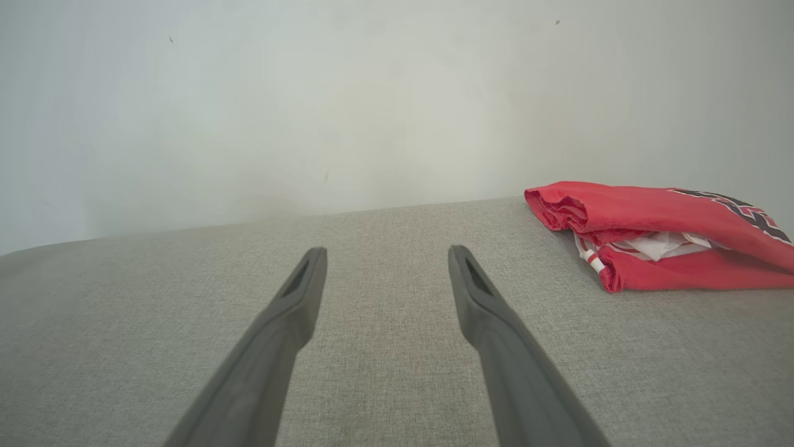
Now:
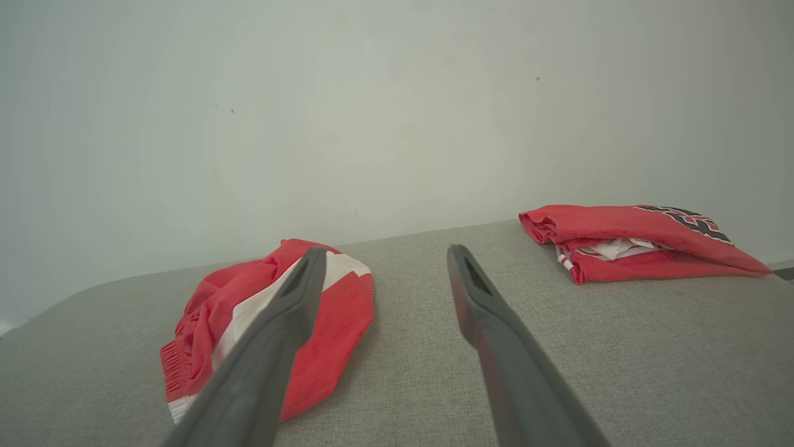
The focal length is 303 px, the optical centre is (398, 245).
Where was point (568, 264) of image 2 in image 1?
[598, 264]
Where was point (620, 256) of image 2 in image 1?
[666, 256]
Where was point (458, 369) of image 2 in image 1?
[441, 427]
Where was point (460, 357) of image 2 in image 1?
[446, 406]
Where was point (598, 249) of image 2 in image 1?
[636, 245]
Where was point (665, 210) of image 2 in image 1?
[711, 196]
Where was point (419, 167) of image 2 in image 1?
[404, 125]
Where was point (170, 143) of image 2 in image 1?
[90, 77]
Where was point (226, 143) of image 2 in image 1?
[160, 80]
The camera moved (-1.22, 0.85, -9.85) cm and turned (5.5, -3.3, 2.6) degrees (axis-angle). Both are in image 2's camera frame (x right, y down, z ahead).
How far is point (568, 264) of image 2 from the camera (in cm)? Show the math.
Same point in image 1: (598, 264)
Lens distortion: small
With the camera's turn undone = (598, 264) rotated by (-5.5, 3.3, -2.6) degrees = (628, 285)
Shift in x = 628 - 568 = 60 px
Pixels from centre = 628 - 398 = 230 px
Depth = (focal length * move right - pixels from centre * move ahead) / shift = (303 * (-1.22) - 230 * (-9.85)) / 60 = (-369.66 - (-2265.5)) / 60 = 1895.84 / 60 = 31.6 cm
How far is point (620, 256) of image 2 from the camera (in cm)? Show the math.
Same point in image 1: (666, 256)
Lens distortion: small
With the camera's turn undone = (666, 256) rotated by (-5.5, 3.3, -2.6) degrees = (702, 273)
Shift in x = 702 - 620 = 82 px
Pixels from centre = 702 - 398 = 304 px
Depth = (focal length * move right - pixels from centre * move ahead) / shift = (303 * (-1.22) - 304 * (-9.85)) / 82 = (-369.66 - (-2994.4)) / 82 = 2624.74 / 82 = 32.0 cm
